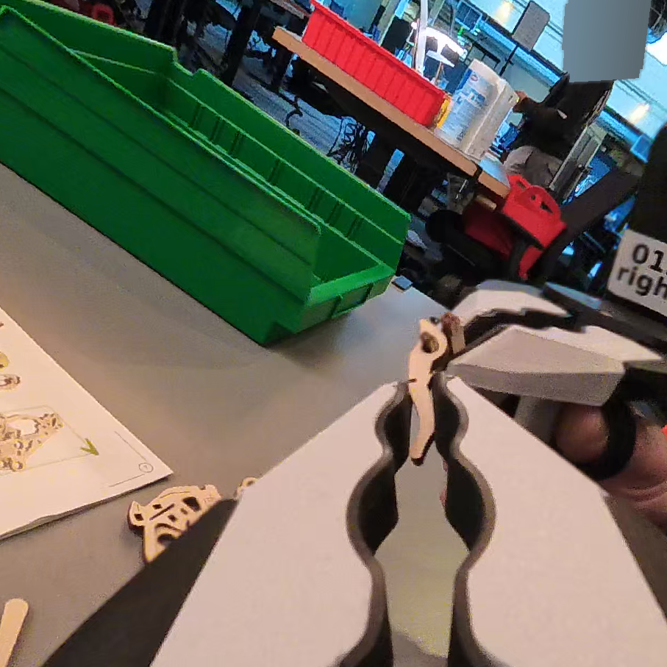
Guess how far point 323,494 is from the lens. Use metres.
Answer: 0.094 m.
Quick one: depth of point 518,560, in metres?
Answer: 0.075 m.
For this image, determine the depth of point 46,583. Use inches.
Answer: 8.8 in.
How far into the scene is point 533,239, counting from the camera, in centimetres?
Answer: 215.6 cm.
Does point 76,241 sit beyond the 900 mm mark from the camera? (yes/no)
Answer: No.
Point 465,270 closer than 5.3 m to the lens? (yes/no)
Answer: Yes.
